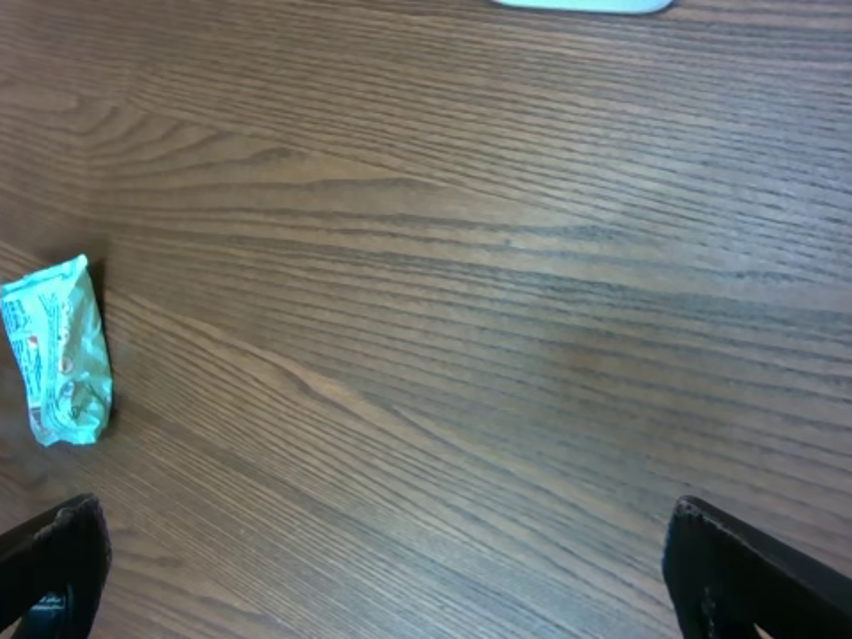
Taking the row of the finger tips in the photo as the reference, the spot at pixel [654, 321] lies above it.
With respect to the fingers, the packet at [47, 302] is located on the left.
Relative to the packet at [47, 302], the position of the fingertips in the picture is lower.
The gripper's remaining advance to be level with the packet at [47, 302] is 287 mm.
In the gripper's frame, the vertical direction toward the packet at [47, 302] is down.
